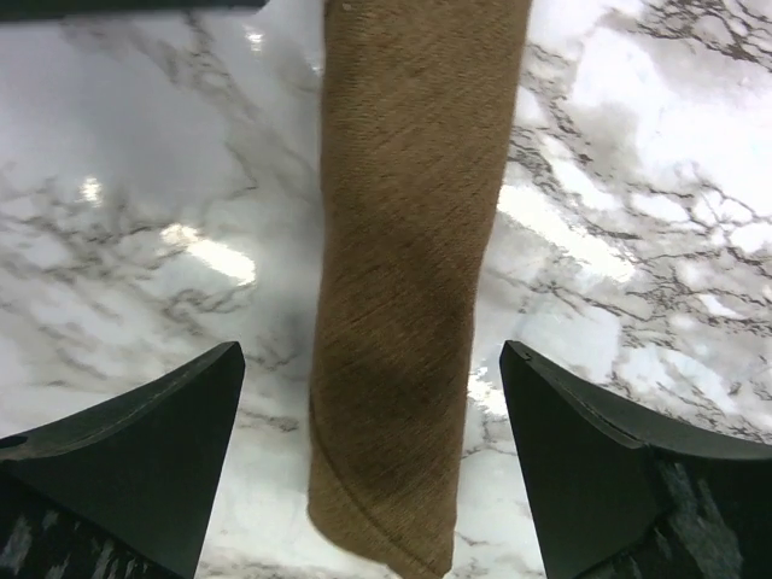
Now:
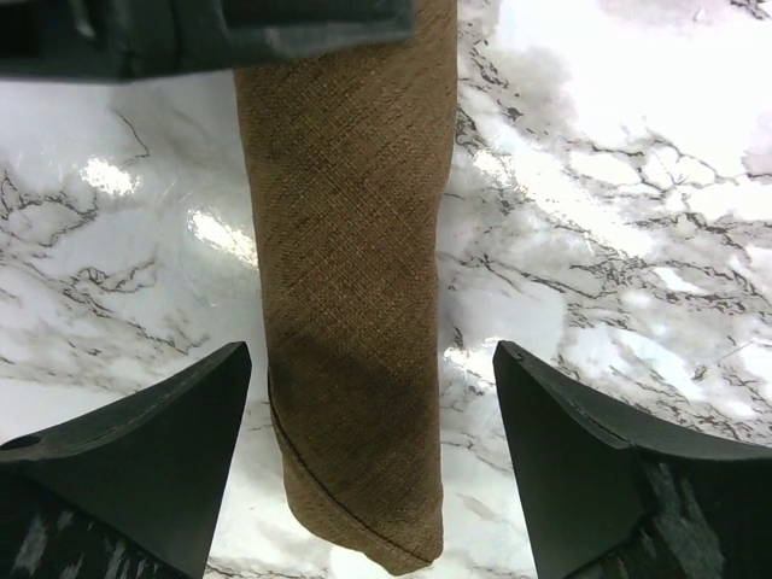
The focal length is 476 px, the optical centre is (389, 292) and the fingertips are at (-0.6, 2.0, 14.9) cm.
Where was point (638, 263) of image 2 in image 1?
[685, 290]
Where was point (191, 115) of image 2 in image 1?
[299, 153]
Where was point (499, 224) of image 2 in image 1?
[567, 255]
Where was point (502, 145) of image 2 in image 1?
[573, 186]
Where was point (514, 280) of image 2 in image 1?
[577, 304]
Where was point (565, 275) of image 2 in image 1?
[621, 300]
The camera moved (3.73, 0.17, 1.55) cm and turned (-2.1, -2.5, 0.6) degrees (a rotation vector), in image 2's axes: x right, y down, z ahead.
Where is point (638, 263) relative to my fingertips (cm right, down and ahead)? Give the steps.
Match in image 1: (685, 290)
Lens distortion: small
Corrected for the turn = (685, 290) rotated by (2.1, 2.5, -0.6) degrees = (715, 269)
Shift in x = 715 - 638 = 77 px
Pixels from centre = 715 - 389 = 326 px
Depth = (focal length · move right - pixels from centre · move ahead) / shift = (476 · 3.73 - 326 · 1.55) / 77 = (1775.48 - 505.3) / 77 = 1270.18 / 77 = 16.5 cm
Right of the camera = (x - centre x) · depth / focal length = (638 - 389) · 16.5 / 476 = 8.6 cm
Down from the camera = (y - centre y) · depth / focal length = (263 - 292) · 16.5 / 476 = -1.0 cm
Offset = (right, down, depth) - fingertips = (8.6, -1.0, 16.5) - (-0.6, 2.0, 14.9) = (9.2, -3.0, 1.6) cm
Would closing now pinch that exact spot? no
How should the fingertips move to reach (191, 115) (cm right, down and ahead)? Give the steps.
Match in image 1: (299, 153)
Lens distortion: small
Corrected for the turn = (299, 153) rotated by (2.1, 2.5, -0.6) degrees = (318, 136)
Shift in x = 318 - 191 = 127 px
Pixels from centre = 318 - 389 = -71 px
Depth = (focal length · move right - pixels from centre · move ahead) / shift = (476 · 3.73 - (-71) · 1.55) / 127 = (1775.48 - (-110.05)) / 127 = 1885.53 / 127 = 14.8 cm
Right of the camera = (x - centre x) · depth / focal length = (191 - 389) · 14.8 / 476 = -6.2 cm
Down from the camera = (y - centre y) · depth / focal length = (115 - 292) · 14.8 / 476 = -5.5 cm
Offset = (right, down, depth) - fingertips = (-6.2, -5.5, 14.8) - (-0.6, 2.0, 14.9) = (-5.6, -7.5, -0.1) cm
Would closing now pinch that exact spot? no
